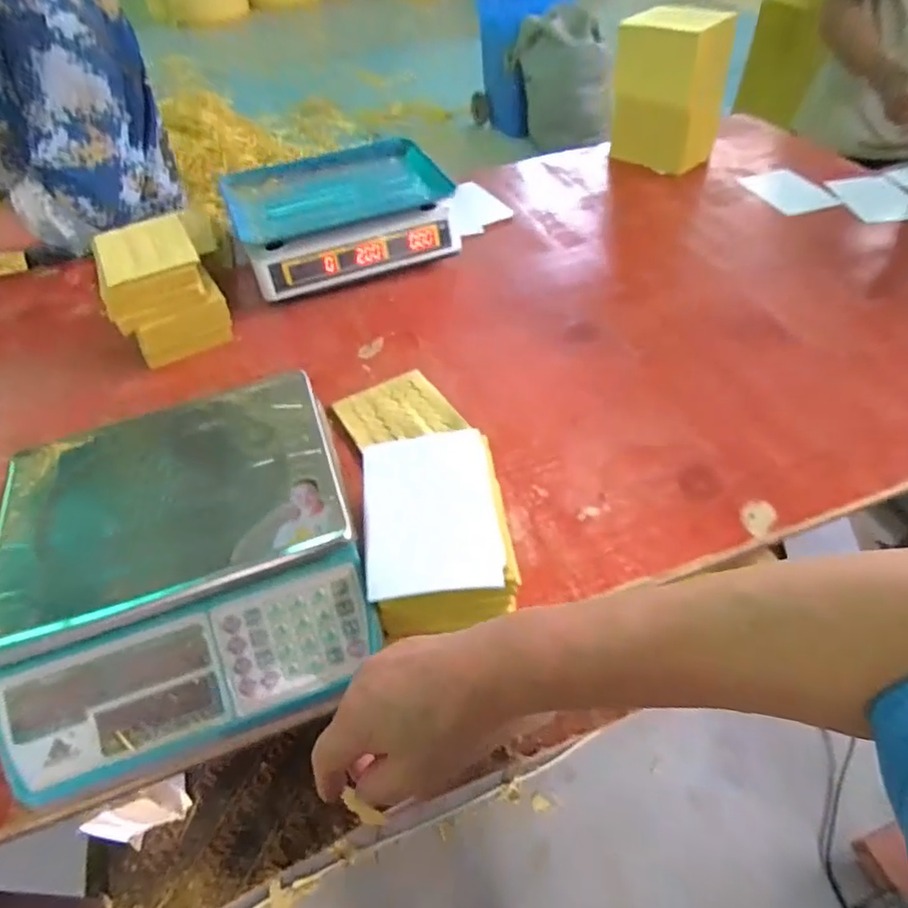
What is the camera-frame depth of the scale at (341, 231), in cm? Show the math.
Edges: (234, 237), (455, 184)
True span across the view ≈ 36.9 cm
Span in the image = sqrt((455 - 234)^2 + (237 - 184)^2) = 227 px
Focal length ≈ 560 px
Depth = focal length * true span / span in the image = 560 * 36.9 / 227 = 91.0 cm
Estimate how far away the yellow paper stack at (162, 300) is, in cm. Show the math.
Edges: (139, 222), (178, 361)
True span across the view ≈ 20.4 cm
Span in the image = sqrt((178 - 139)^2 + (361 - 222)^2) = 144 px
Depth = focal length * true span / span in the image = 560 * 20.4 / 144 = 79.3 cm
